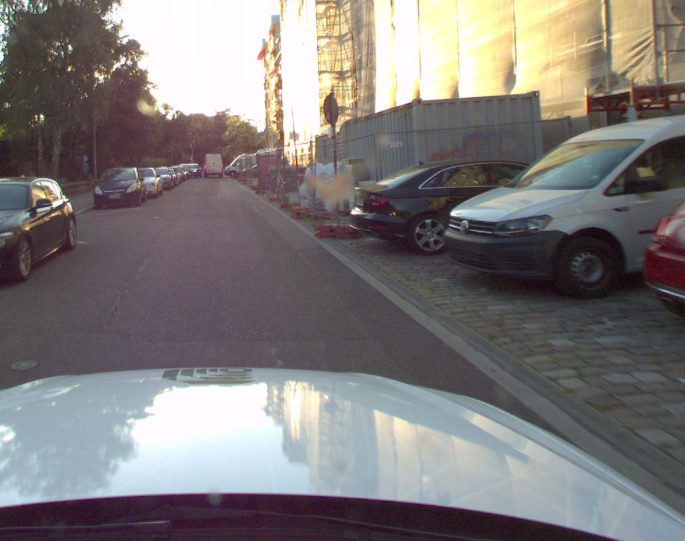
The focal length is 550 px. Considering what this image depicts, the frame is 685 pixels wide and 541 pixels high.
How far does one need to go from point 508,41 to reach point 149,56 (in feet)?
117

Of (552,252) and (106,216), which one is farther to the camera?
(106,216)

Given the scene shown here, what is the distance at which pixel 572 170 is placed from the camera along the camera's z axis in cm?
682

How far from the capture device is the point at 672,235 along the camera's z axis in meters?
5.24

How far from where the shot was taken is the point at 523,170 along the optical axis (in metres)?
7.88

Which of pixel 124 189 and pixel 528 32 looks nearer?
pixel 528 32

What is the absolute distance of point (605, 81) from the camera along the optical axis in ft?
37.8

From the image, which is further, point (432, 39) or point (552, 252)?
point (432, 39)

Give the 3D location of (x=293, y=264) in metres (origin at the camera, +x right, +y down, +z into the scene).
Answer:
(-0.79, -0.08, 8.44)

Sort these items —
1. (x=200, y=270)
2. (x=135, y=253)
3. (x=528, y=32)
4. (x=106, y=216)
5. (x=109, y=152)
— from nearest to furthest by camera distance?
1. (x=200, y=270)
2. (x=135, y=253)
3. (x=528, y=32)
4. (x=106, y=216)
5. (x=109, y=152)

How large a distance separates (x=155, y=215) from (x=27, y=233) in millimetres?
8935

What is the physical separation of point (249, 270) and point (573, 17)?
349 inches

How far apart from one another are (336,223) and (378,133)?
2.68 m

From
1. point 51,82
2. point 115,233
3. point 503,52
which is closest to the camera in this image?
point 115,233

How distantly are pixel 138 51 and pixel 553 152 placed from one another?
40.9 metres

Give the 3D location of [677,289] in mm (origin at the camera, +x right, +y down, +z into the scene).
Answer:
(2464, 72, 5172)

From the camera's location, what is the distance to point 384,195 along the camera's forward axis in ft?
29.4

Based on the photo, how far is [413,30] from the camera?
20.2m

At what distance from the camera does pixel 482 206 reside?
22.7ft

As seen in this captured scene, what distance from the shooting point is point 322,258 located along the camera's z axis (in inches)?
350

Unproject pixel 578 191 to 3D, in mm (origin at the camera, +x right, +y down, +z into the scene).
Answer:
(2325, -857, 6474)

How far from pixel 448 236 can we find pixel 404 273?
909 millimetres

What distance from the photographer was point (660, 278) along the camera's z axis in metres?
5.33
